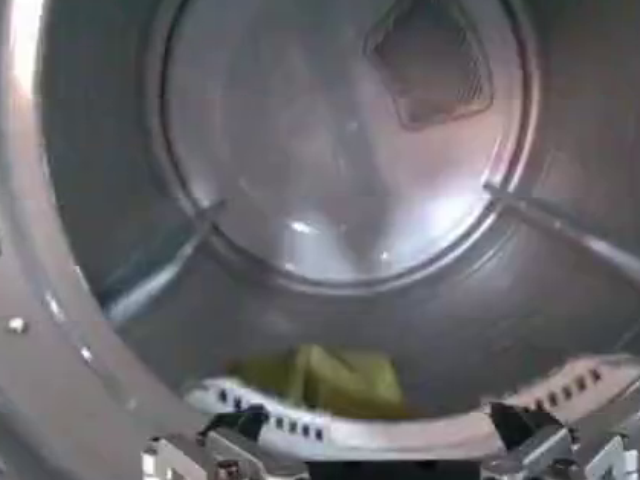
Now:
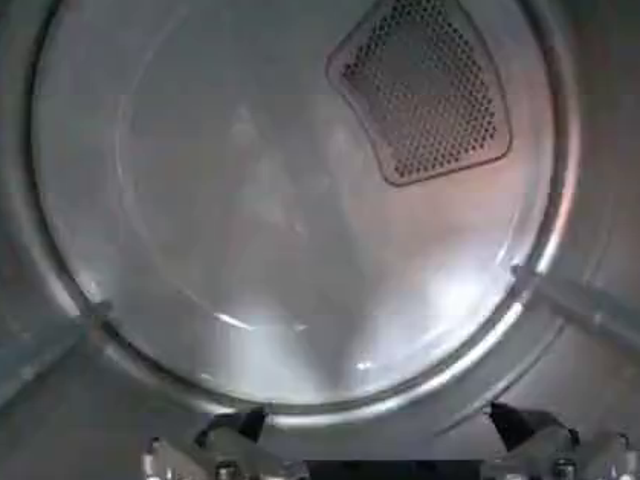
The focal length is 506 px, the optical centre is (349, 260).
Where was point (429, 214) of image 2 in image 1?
[433, 150]
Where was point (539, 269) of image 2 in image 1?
[510, 190]
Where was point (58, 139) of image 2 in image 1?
[181, 95]
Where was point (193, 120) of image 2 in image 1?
[270, 82]
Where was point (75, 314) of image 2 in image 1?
[191, 214]
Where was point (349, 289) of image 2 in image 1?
[375, 203]
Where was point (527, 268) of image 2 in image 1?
[501, 189]
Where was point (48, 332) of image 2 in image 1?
[181, 224]
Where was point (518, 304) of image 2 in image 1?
[494, 214]
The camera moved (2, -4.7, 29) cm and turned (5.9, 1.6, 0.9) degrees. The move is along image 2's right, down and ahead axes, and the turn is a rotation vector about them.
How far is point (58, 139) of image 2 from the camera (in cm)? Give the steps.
In image 1: (181, 95)
Lens distortion: small
Corrected for the turn = (181, 95) rotated by (-5.9, -1.6, -0.9) degrees = (168, 152)
Parallax in x = 168 − 58 = 110 px
Pixels from centre = 168 − 349 = -181 px
Depth = (focal length × move right − pixels from centre × move ahead) ÷ parallax = (506 × 2 − (-181) × 29) ÷ 110 = (1012 − (-5249)) ÷ 110 = 6261 ÷ 110 = 56.9 cm
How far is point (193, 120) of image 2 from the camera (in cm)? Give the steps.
In image 1: (270, 82)
Lens distortion: small
Corrected for the turn = (270, 82) rotated by (-5.9, -1.6, -0.9) degrees = (256, 139)
Parallax in x = 256 − 193 = 63 px
Pixels from centre = 256 − 349 = -93 px
Depth = (focal length × move right − pixels from centre × move ahead) ÷ parallax = (506 × 2 − (-93) × 29) ÷ 63 = (1012 − (-2697)) ÷ 63 = 3709 ÷ 63 = 58.9 cm
